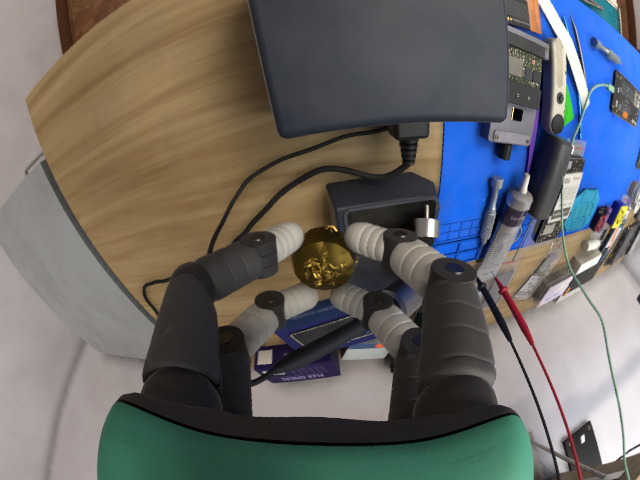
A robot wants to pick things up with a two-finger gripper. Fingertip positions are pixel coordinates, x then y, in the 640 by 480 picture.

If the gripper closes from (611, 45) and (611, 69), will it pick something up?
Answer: Yes

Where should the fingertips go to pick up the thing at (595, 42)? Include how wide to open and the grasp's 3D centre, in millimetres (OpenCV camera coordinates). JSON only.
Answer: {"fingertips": [[603, 61], [604, 41]], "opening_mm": 34, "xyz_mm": [401, -266, 92]}

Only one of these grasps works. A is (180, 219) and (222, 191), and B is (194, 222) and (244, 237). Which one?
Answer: B

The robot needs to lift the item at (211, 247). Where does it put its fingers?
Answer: [[200, 239], [241, 213]]

